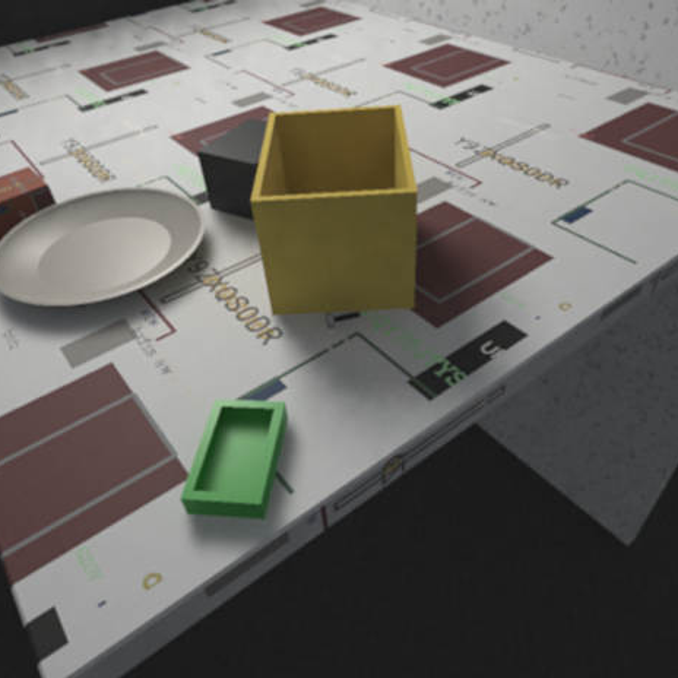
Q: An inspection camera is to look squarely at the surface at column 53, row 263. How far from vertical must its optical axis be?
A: 0 deg.
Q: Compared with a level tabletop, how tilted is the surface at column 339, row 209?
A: 90 deg.
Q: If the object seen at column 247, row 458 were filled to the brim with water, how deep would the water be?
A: 1 cm.
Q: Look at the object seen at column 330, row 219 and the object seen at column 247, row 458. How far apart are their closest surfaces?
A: 10 cm.
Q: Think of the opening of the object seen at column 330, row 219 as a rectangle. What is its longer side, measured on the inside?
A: 14 cm.
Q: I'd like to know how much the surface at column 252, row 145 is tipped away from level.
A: 0 deg.
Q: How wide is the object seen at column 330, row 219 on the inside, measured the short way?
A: 10 cm.
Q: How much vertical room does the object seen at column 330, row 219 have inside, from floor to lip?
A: 9 cm.
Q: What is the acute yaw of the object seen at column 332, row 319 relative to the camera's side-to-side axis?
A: 14 deg.
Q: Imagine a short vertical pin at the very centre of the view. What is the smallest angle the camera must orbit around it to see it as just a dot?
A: 47 deg.
